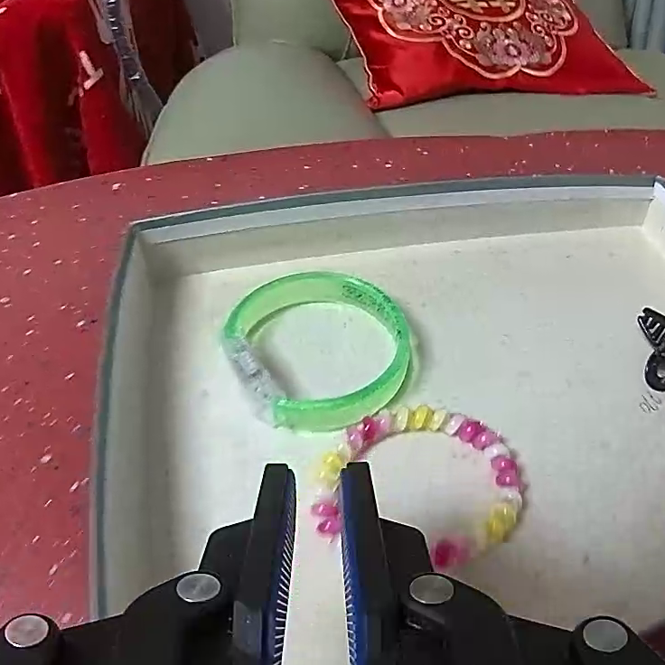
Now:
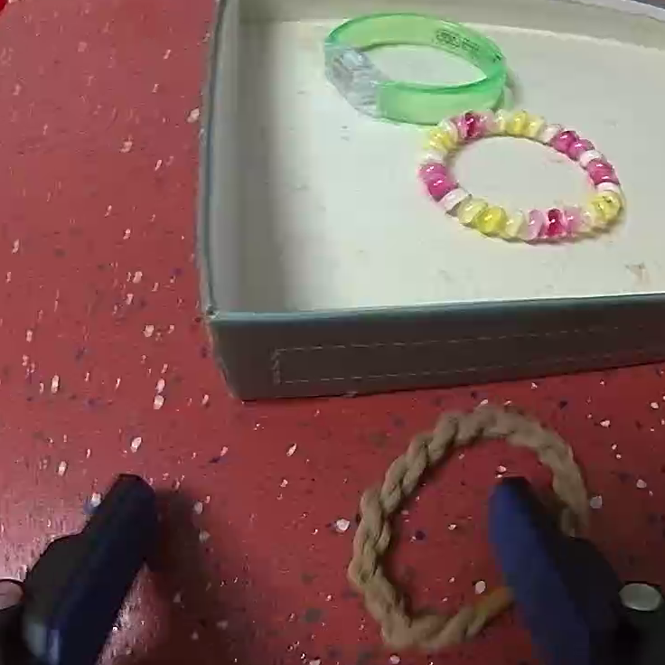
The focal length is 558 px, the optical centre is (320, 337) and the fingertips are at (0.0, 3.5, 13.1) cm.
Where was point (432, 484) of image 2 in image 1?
out of view
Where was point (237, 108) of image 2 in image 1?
[139, 420]
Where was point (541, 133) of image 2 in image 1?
[445, 425]
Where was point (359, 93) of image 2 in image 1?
[257, 402]
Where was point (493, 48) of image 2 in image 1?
[401, 313]
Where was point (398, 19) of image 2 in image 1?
[304, 282]
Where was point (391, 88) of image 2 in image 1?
[286, 406]
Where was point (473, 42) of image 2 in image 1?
[380, 301]
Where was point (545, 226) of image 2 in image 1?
[434, 559]
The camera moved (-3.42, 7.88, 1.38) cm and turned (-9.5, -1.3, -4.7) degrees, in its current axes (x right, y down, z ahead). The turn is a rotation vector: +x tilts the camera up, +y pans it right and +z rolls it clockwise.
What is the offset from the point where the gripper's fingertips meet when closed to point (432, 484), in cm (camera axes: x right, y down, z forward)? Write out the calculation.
In image 1: out of view, so can't triangulate
Estimated depth ≈ 12.7 cm
Right of the camera ≈ 2.6 cm
Down from the camera ≈ 3.5 cm
From the fingertips = (right, down, depth) - fingertips = (2.6, 3.5, 12.7) - (0.0, 3.5, 13.1) = (2.6, 0.0, -0.4) cm
Between the fingers? maybe
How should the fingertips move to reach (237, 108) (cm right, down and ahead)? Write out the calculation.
In image 1: (139, 420)
Lens distortion: too large to triangulate
Estimated depth ≈ 19.0 cm
Right of the camera ≈ -3.0 cm
Down from the camera ≈ -8.3 cm
From the fingertips = (right, down, depth) - fingertips = (-3.0, -8.3, 19.0) - (0.0, 3.5, 13.1) = (-3.0, -11.8, 5.9) cm
Between the fingers? no
